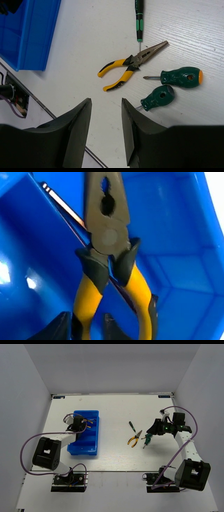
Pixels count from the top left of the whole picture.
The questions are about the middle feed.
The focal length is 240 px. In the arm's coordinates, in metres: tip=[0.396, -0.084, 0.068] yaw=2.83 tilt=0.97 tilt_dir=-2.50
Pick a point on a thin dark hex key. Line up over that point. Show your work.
Thin dark hex key: at (58, 197)
Where the gripper would land: (47, 305)
Offset right in the image ≈ 0.008 m
Offset up in the image ≈ 0.082 m
Image right, in the arm's axes = (cos(yaw), sin(yaw)) = (cos(2.83), sin(2.83)) = (-0.952, 0.307)
Image up, in the arm's axes = (-sin(yaw), cos(yaw)) = (-0.307, -0.952)
Move = offset right × image right + offset up × image up = 0.008 × (-0.952, 0.307) + 0.082 × (-0.307, -0.952) = (-0.033, -0.076) m
New position = tip + move = (0.396, -0.084) + (-0.033, -0.076) = (0.363, -0.160) m
Distance to move = √((-0.033)² + (-0.076)²) = 0.083 m
Lined up to begin with (within 0.02 m)? 0.083 ≥ 0.02, so no
